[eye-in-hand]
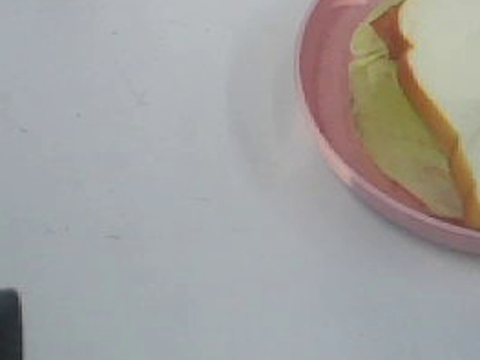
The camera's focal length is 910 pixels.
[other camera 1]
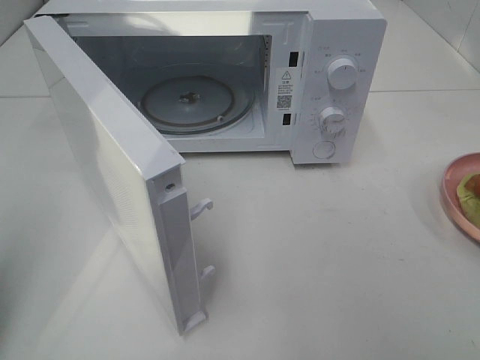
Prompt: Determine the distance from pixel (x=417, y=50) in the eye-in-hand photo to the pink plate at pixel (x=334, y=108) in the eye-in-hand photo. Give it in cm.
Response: I'd say 5.2 centimetres.

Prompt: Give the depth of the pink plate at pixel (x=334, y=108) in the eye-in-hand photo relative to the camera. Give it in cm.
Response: I'd say 44.5 centimetres.

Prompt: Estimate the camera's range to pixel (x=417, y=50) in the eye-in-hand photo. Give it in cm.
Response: It's about 41.6 centimetres away.

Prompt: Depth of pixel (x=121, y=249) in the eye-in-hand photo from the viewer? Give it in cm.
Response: About 41.9 centimetres.

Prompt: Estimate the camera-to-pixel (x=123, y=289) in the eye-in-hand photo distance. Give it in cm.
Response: Depth: 40.6 centimetres.

